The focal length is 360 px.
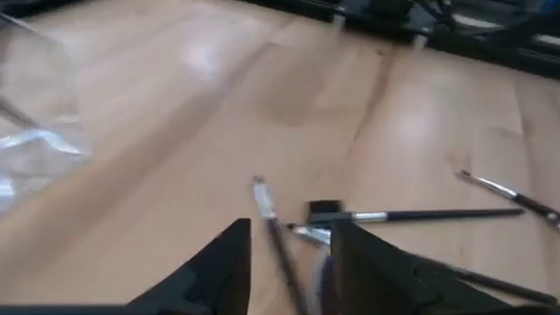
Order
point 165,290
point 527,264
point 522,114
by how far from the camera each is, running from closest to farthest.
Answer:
point 165,290 < point 527,264 < point 522,114

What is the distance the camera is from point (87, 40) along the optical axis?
374mm

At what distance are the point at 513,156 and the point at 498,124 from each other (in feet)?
0.164

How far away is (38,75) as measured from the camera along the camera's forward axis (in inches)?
12.12

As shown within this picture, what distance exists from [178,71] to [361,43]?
0.237m

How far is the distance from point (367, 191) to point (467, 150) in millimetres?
114

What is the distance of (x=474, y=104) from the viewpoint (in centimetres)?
36.9

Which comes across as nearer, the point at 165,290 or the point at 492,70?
the point at 165,290

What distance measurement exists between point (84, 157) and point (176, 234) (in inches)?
3.75

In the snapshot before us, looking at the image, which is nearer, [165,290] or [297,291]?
[165,290]

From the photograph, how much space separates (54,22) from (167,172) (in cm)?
29.2

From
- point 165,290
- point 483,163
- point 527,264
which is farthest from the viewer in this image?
point 483,163

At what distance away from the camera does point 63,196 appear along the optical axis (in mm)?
206

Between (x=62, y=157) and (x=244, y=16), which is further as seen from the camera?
(x=244, y=16)

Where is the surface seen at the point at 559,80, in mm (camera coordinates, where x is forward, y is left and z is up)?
(448, -333, 92)

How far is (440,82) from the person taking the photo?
40.0 cm

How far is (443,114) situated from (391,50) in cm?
14.3

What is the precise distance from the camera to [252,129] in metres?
0.286

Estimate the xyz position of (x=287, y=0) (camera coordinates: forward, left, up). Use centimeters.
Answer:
(51.6, -1.0, 22.1)

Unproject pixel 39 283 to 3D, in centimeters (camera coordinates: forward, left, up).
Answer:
(16.2, 11.6, -6.1)

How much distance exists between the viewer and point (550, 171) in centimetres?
29.6

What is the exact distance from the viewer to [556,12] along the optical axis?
41.6cm

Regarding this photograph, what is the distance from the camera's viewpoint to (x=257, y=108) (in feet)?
1.019
